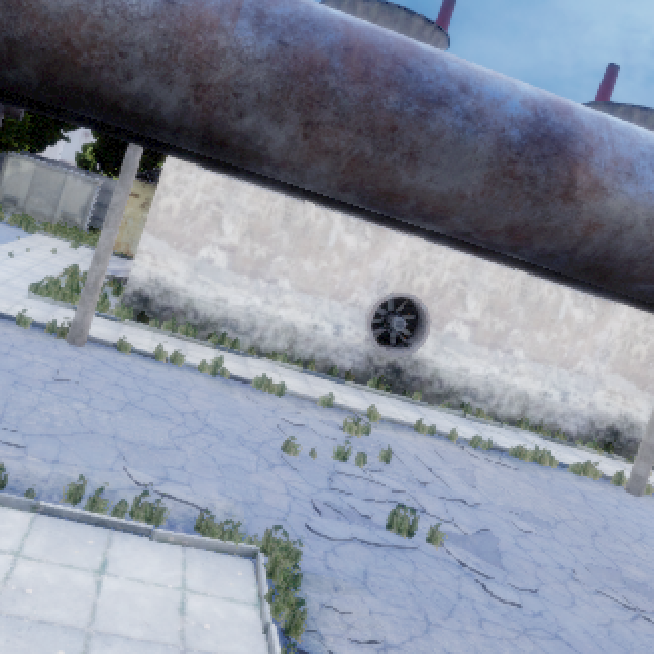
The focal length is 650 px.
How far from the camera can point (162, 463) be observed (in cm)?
1152

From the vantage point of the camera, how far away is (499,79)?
203 cm

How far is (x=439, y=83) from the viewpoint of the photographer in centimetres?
192

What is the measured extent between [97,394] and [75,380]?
683mm

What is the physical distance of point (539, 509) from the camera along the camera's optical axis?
53.3 feet

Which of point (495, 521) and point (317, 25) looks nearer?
point (317, 25)

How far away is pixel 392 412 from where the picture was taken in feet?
67.7

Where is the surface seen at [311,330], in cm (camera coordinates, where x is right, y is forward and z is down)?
(-57, 2226, -4)

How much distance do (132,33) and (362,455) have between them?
45.4ft

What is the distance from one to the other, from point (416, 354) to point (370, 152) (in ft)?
70.9

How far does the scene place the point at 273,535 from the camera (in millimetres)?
10440

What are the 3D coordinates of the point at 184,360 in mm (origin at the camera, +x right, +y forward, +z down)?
(-3903, 17637, 797)

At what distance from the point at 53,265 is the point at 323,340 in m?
11.9

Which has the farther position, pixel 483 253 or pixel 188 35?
pixel 483 253

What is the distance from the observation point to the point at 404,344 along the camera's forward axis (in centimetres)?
2314

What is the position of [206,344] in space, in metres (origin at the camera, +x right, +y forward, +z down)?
(-3.91, 20.87, 0.43)

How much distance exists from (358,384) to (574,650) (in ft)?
41.1

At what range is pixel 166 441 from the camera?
12.5 metres

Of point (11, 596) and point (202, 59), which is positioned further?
point (11, 596)

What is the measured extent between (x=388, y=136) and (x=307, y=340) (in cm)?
2043

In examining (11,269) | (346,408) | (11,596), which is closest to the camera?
(11,596)

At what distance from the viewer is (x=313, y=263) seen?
857 inches

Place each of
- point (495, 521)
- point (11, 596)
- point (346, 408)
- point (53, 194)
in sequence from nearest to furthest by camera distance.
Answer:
point (11, 596) → point (495, 521) → point (346, 408) → point (53, 194)
